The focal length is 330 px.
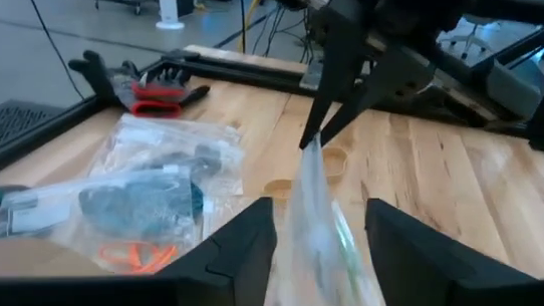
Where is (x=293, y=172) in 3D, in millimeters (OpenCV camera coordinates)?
(31, 27, 450)

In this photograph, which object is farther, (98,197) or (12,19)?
(12,19)

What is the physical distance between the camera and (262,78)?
0.70m

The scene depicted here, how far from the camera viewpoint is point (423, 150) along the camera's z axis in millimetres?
524

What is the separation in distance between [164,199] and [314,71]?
507 mm

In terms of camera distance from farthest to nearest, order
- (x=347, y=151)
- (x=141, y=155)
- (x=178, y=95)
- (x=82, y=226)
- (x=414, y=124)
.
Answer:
1. (x=414, y=124)
2. (x=178, y=95)
3. (x=347, y=151)
4. (x=141, y=155)
5. (x=82, y=226)

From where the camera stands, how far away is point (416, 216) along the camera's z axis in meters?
0.39

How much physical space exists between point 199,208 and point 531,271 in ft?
1.19

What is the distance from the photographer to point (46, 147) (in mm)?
460

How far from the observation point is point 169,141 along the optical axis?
0.42 meters

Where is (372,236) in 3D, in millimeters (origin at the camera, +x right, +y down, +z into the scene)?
(30, 25, 95)

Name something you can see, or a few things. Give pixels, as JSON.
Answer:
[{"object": "black-and-red work glove", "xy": [156, 80]}]

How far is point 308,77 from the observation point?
0.71 metres

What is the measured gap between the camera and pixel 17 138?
441 millimetres

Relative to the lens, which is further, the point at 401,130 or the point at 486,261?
the point at 401,130

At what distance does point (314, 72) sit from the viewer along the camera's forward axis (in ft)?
2.39

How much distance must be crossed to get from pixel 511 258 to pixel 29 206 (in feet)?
1.62

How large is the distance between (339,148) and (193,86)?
0.34 m
